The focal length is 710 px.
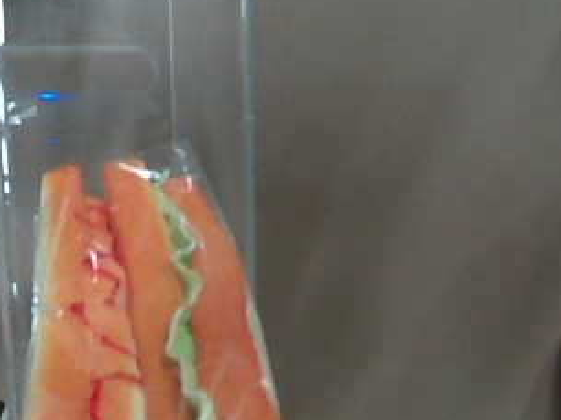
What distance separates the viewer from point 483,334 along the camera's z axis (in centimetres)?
42.3

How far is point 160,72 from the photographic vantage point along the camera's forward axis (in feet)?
1.139

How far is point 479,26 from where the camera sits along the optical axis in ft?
1.267

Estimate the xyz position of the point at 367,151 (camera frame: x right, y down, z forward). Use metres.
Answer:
(0.045, -0.031, 0.383)

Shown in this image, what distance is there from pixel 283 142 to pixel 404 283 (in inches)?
4.19

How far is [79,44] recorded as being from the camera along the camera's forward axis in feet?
1.097

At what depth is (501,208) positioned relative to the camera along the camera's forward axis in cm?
41.0

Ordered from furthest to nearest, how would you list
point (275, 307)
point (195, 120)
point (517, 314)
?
1. point (517, 314)
2. point (275, 307)
3. point (195, 120)

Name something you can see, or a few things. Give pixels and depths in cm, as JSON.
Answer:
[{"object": "sandwich", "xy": [151, 387], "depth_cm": 13.5}]

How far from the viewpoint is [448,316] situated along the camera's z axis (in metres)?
0.415

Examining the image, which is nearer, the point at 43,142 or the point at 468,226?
the point at 43,142

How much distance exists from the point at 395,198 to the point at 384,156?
2.4 cm

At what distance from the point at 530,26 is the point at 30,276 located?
11.53 inches

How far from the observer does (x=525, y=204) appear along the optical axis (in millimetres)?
414

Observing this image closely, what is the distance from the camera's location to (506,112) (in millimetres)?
400

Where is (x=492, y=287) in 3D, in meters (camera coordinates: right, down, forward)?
(0.118, 0.044, 0.418)

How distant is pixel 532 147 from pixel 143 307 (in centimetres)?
31.0

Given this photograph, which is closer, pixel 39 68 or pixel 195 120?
pixel 39 68
